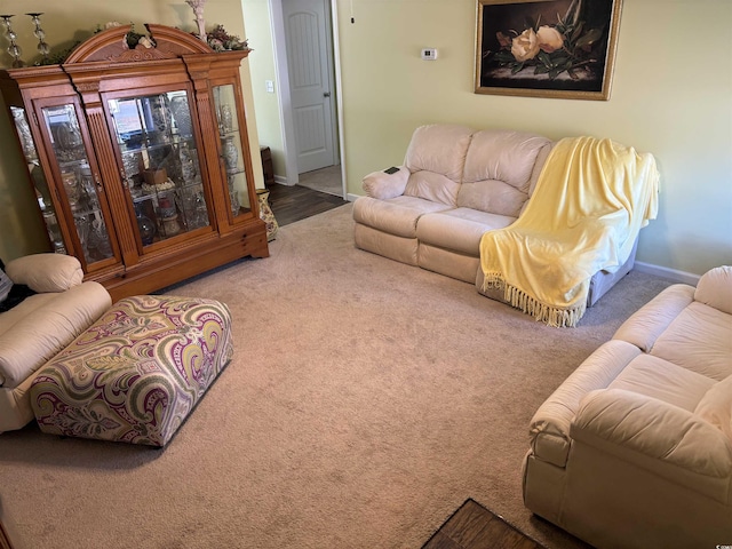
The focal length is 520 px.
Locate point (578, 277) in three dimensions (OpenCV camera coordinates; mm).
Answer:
(1251, 17, 3051)

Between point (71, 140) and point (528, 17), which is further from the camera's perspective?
point (528, 17)

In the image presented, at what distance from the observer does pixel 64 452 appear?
7.92 ft

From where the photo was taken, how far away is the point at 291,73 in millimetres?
6137

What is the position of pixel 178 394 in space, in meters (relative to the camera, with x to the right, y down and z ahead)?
(-0.87, 0.56, 2.41)

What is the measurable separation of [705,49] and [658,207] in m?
1.01

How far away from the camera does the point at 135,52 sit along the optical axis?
3.22 m

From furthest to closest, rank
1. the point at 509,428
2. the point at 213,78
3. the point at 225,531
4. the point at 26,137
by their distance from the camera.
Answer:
1. the point at 213,78
2. the point at 26,137
3. the point at 509,428
4. the point at 225,531

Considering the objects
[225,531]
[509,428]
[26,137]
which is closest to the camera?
[225,531]

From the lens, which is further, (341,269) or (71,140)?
(341,269)

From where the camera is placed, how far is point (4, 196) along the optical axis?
3.35 meters

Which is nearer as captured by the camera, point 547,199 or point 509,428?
point 509,428

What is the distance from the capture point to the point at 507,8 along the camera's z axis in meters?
3.87

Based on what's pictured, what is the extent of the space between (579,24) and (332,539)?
11.6 ft

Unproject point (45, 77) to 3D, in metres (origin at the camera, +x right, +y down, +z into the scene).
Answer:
(-1.79, -1.10, 2.89)

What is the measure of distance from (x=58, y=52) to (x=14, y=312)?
5.71ft

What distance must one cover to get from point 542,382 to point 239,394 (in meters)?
1.60

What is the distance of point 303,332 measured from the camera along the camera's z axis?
328 centimetres

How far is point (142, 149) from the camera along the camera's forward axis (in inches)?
143

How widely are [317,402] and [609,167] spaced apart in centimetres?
243

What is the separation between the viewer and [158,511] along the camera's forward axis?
82.0 inches

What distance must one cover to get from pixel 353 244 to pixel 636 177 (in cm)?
226

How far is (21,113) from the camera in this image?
9.95ft
